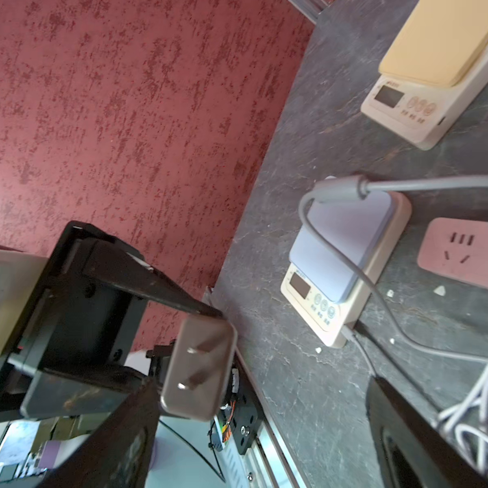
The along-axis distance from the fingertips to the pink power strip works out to 112 millimeters.
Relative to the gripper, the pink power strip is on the right.
